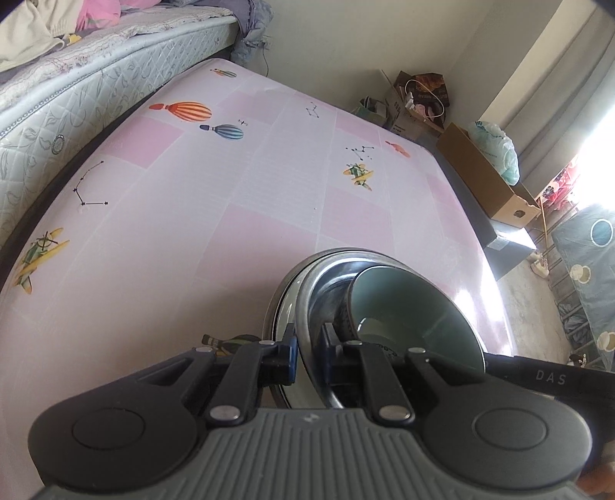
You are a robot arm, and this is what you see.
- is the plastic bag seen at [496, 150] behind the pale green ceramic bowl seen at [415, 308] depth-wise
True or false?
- True.
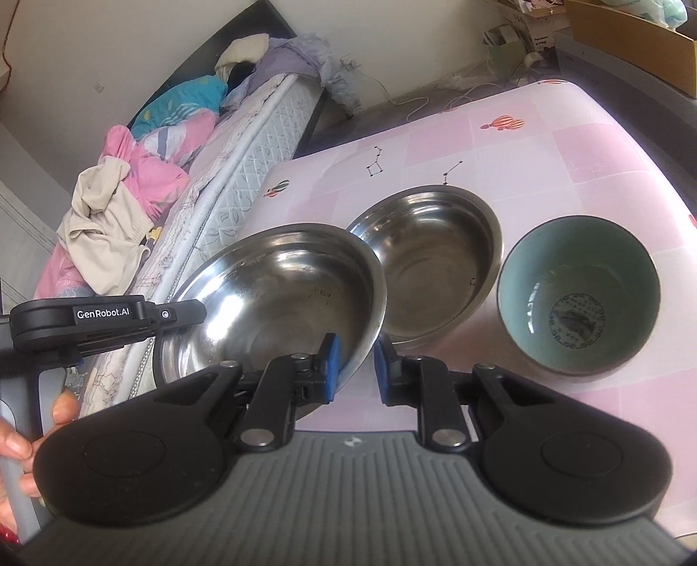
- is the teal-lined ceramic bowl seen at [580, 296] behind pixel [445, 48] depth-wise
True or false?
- False.
